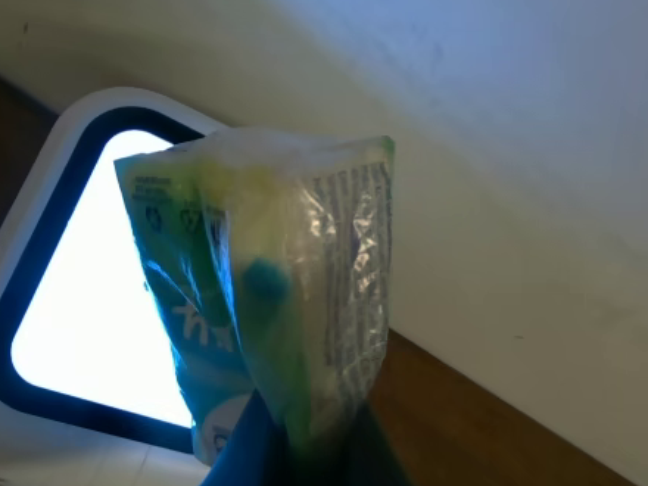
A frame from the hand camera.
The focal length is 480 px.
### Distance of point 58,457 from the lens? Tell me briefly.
Looks like 11.8 centimeters.

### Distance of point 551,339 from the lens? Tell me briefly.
Looks like 25.1 centimeters.

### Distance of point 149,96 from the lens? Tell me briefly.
Looks like 13.8 centimeters.

